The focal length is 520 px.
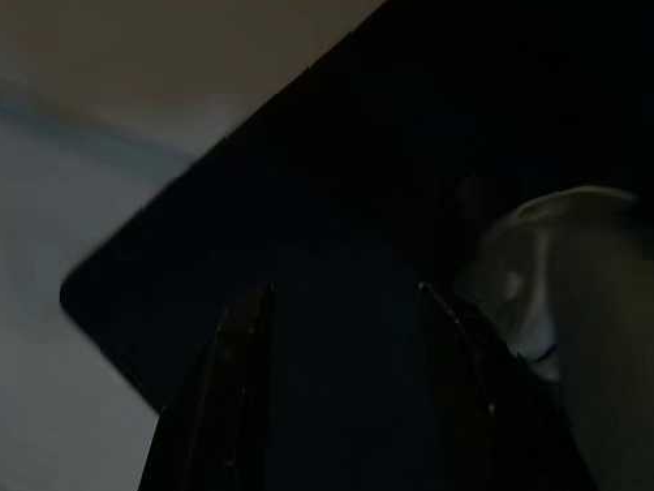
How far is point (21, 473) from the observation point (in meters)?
0.814

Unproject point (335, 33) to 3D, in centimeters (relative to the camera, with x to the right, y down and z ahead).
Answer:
(1.0, -24.1, 59.4)

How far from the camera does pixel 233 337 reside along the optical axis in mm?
86

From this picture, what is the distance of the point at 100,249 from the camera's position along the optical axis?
0.687 metres

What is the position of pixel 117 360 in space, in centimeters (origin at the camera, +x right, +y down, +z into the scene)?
(-29.0, 15.8, 72.6)

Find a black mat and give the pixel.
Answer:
[335,123]

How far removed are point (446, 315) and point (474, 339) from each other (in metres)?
0.010

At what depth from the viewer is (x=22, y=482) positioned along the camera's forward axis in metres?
0.817

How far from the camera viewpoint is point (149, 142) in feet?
2.132

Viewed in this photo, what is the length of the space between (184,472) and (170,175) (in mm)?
626

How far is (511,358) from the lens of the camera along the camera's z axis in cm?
8.1

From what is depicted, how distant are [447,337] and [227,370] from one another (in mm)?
40

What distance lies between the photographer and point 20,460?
810 millimetres

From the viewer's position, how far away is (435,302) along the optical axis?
103mm
